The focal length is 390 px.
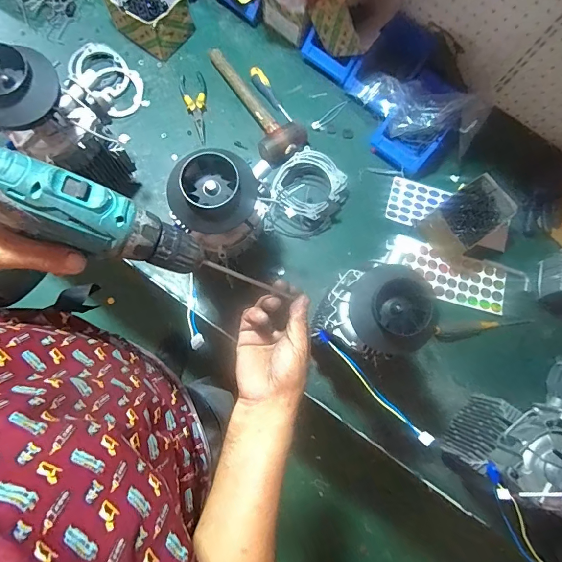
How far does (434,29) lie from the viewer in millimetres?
808

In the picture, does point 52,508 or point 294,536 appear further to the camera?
point 294,536

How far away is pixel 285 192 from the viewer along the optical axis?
29.86 inches

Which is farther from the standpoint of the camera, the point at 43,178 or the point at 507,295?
the point at 507,295

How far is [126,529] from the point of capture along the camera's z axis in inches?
8.86

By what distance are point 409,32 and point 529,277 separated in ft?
1.844

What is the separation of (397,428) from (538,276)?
424 mm

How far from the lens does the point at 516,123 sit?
86.6 centimetres

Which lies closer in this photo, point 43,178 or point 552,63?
point 43,178

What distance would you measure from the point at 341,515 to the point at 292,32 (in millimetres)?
1484

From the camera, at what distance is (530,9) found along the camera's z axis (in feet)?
2.229

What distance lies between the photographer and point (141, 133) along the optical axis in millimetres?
809

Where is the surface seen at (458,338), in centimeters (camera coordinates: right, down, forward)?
(35.9, 11.6, 78.4)

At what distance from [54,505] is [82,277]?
134.0cm

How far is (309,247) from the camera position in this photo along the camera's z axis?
0.804 metres

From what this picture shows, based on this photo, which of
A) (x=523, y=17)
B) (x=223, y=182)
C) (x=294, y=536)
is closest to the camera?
(x=223, y=182)

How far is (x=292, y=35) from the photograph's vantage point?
0.841m

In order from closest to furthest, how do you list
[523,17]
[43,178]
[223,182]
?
[43,178], [223,182], [523,17]

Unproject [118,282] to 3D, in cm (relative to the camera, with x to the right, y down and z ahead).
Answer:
(-59.2, 0.4, 141.8)

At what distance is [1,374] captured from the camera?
27.2 cm

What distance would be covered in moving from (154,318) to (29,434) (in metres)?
1.277

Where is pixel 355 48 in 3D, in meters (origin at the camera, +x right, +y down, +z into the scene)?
(0.150, -0.469, 0.784)

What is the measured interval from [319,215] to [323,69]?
350 mm
